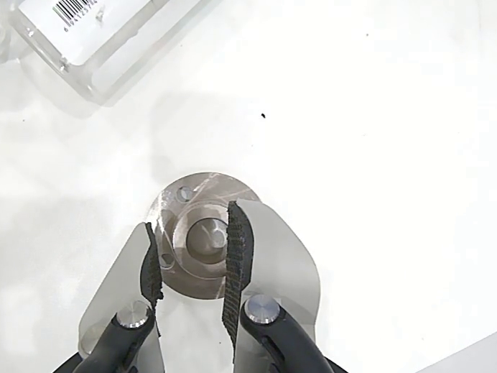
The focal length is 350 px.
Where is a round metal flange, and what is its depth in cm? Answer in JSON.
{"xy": [188, 215], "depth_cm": 14.9}
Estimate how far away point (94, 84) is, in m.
0.125
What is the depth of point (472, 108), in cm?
16.2
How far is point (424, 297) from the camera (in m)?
0.167
